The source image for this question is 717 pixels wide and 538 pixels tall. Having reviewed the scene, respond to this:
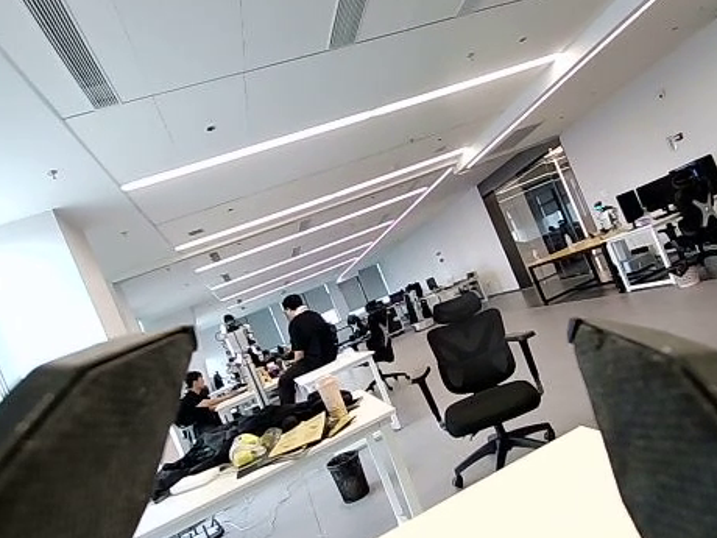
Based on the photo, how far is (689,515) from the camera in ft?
0.20

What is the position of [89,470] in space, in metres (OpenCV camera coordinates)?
(-0.038, 0.029, 0.069)

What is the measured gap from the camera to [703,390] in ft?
0.19

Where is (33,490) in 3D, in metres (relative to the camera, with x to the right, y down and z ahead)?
(-0.041, 0.028, 0.062)

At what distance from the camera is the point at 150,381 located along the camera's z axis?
83mm

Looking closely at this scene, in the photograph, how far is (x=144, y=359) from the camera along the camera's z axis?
0.08 meters

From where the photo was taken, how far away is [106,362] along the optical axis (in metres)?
0.07

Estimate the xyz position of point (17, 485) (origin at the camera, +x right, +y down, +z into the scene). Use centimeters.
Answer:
(-4.2, 2.7, 6.1)

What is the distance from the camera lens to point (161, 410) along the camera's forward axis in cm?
8.7

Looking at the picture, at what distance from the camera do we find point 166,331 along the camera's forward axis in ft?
0.29

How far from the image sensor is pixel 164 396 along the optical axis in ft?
0.29

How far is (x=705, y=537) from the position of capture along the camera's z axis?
0.194 feet
